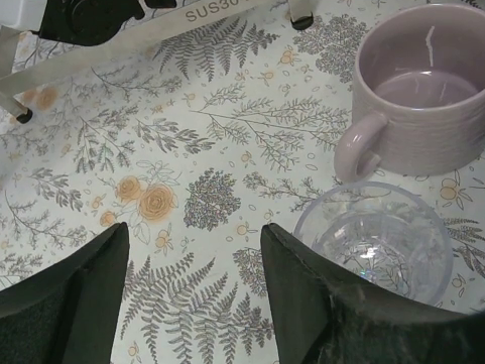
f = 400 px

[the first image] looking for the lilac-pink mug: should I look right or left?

Right.

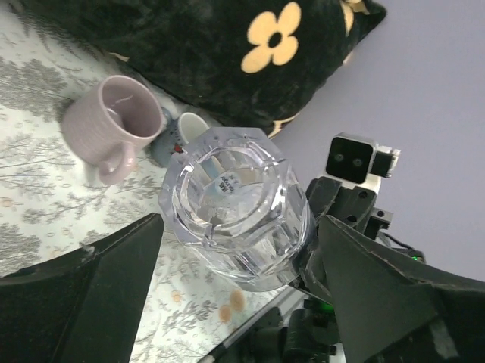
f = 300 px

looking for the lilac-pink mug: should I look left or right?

Left.

